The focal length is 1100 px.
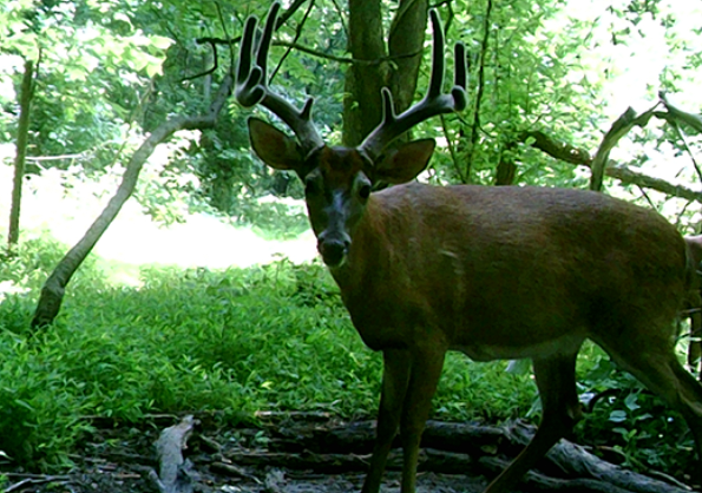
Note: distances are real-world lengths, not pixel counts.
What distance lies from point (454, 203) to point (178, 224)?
8142 millimetres

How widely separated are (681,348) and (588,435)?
83.1 inches

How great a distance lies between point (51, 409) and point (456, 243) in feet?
6.04

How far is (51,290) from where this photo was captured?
6.05 m

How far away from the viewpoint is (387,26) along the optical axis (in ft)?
28.5

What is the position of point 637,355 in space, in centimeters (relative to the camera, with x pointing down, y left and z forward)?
(41, -108, 422)

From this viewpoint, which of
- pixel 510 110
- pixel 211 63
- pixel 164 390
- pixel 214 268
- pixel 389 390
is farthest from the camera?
pixel 211 63

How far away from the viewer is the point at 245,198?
541 inches

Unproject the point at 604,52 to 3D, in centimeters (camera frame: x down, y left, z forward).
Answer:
(-146, -190, 849)

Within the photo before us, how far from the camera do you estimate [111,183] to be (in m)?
12.0

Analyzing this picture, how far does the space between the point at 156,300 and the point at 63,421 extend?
257 centimetres

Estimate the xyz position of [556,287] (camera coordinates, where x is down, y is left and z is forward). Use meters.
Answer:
(0.16, -0.79, 4.30)

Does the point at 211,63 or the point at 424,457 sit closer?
the point at 424,457

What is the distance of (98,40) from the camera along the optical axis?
971 cm

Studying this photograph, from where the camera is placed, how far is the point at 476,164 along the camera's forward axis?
7.35 m

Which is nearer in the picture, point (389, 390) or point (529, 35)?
point (389, 390)

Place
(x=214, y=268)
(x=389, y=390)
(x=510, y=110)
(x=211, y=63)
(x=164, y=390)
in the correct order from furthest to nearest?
1. (x=211, y=63)
2. (x=214, y=268)
3. (x=510, y=110)
4. (x=164, y=390)
5. (x=389, y=390)

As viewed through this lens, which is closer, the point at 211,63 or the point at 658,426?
the point at 658,426

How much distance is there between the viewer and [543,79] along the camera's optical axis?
7915mm

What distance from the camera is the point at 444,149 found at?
7.64 meters

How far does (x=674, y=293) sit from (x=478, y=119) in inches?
123

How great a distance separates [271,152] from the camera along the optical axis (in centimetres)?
414

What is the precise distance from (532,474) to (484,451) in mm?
313
